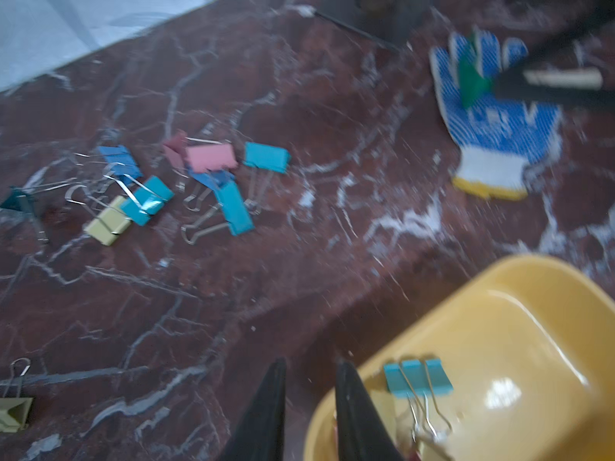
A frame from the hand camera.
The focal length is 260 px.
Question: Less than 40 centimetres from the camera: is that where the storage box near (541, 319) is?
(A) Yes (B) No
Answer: A

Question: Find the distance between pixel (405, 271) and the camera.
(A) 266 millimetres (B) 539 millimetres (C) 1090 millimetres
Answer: A

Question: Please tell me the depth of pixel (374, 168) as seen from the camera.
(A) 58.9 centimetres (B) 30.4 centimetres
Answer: B

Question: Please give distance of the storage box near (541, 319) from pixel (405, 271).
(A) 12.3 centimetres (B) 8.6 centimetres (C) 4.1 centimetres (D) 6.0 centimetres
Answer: A

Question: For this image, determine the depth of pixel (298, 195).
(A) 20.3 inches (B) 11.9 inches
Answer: B

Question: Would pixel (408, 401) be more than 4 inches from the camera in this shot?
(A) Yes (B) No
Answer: A

